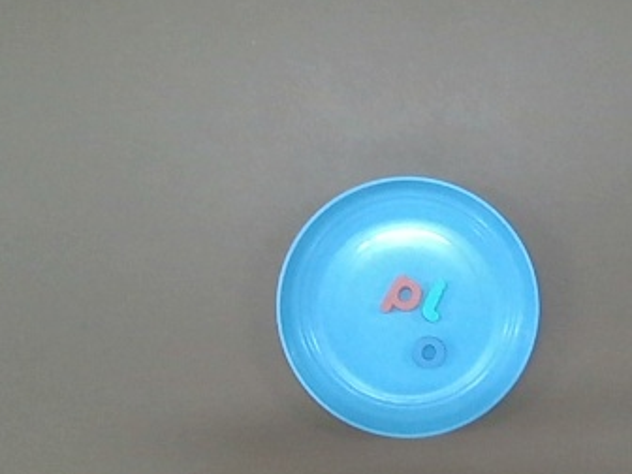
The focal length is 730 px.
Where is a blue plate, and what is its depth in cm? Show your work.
Location: (345, 358)
Edges: (277, 307), (538, 307)
Size in the image = 538 - 277 = 261 px
Physical size ≈ 19.7 cm
Distance = focal length × physical size / size in the image = 730 × 19.7 / 261 = 55.1 cm
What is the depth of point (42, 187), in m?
0.57
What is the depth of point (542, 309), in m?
0.57
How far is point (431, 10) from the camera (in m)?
0.56
